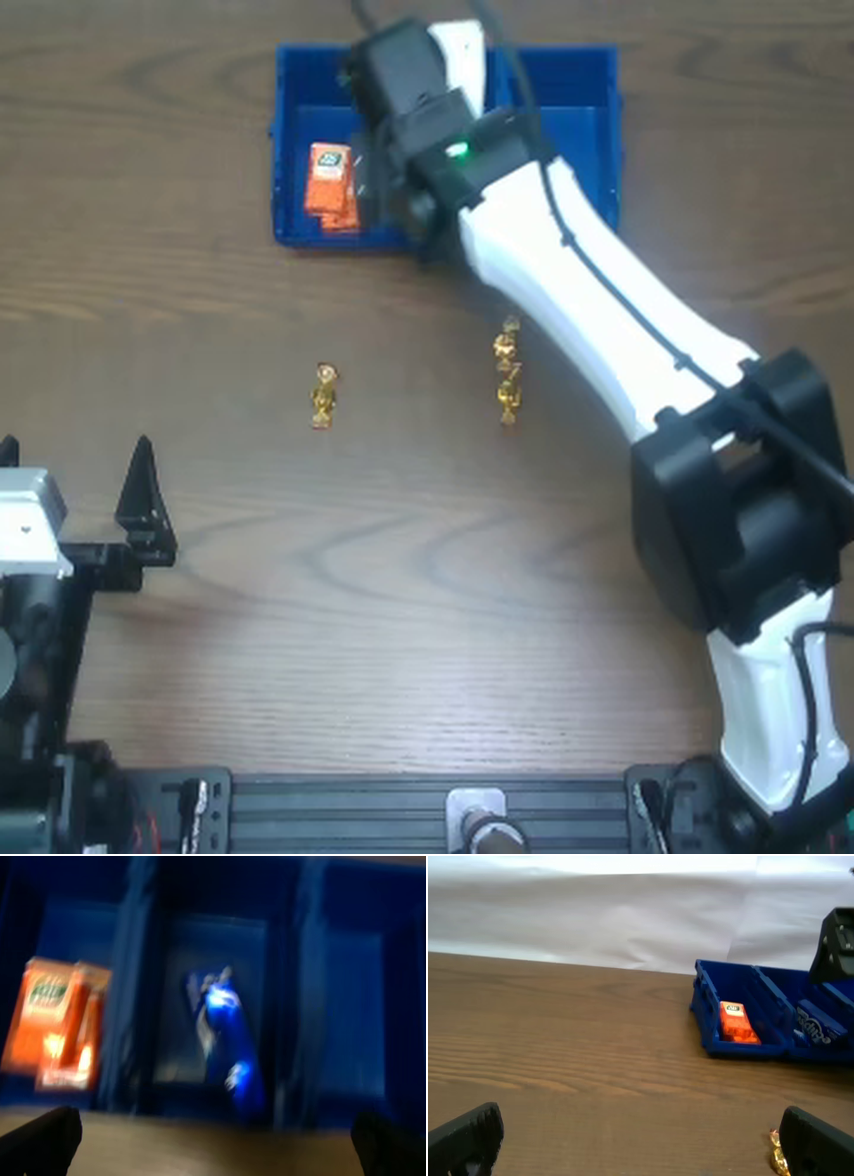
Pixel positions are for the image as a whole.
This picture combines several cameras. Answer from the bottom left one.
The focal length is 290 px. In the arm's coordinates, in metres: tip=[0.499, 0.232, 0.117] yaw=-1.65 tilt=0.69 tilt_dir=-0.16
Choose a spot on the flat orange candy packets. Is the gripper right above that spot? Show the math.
Flat orange candy packets: pixel (57, 1025)
Where the gripper would land: (209, 1090)
Gap right in the image ≈ -0.096 m
Gap up in the image ≈ 0.038 m
Image right, in the arm's axes = (cos(yaw), sin(yaw)) = (cos(-1.65), sin(-1.65)) = (-0.079, -0.997)
Image up, in the arm's axes = (-sin(yaw), cos(yaw)) = (0.997, -0.079)
Move = gap right × image right + gap up × image up = -0.096 × (-0.079, -0.997) + 0.038 × (0.997, -0.079) = (0.045, 0.093) m
Target = tip + move = (0.499, 0.232) + (0.045, 0.093) = (0.544, 0.325) m
Length of the move = √(0.045² + 0.093²) = 0.103 m
Lined up (within 0.02 m)? 0.103 ≥ 0.02, so no
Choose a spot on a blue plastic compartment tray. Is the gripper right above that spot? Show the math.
Blue plastic compartment tray: pixel (380, 1007)
Where the gripper would land: (209, 1090)
Gap right in the image ≈ 0.140 m
Gap up in the image ≈ 0.070 m
Image right, in the arm's axes = (cos(yaw), sin(yaw)) = (cos(-1.65), sin(-1.65)) = (-0.079, -0.997)
Image up, in the arm's axes = (-sin(yaw), cos(yaw)) = (0.997, -0.079)
Move = gap right × image right + gap up × image up = 0.140 × (-0.079, -0.997) + 0.070 × (0.997, -0.079) = (0.059, -0.145) m
Target = tip + move = (0.499, 0.232) + (0.059, -0.145) = (0.558, 0.087) m
Length of the move = √(0.059² + (-0.145)²) = 0.157 m
Lined up (within 0.02 m)? 0.157 ≥ 0.02, so no
